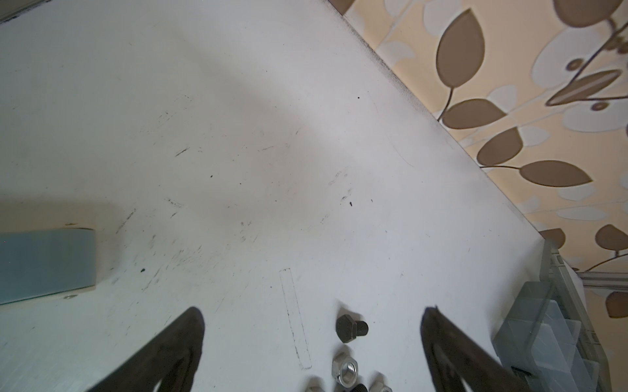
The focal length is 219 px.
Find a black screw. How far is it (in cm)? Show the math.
Position in the image: (350, 328)
Edges: (336, 332), (363, 320)
Size in the image = sqrt((363 - 336)^2 + (332 - 320)^2) = 30 px
True size ≈ 3.2 cm
Distance from the camera = focal length * true size / size in the image = 219 * 3.2 / 30 = 23.4 cm
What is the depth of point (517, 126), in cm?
42.1
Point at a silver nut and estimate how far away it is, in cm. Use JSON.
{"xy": [344, 368], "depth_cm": 21.8}
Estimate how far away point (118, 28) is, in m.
0.20
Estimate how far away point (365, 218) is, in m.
0.29
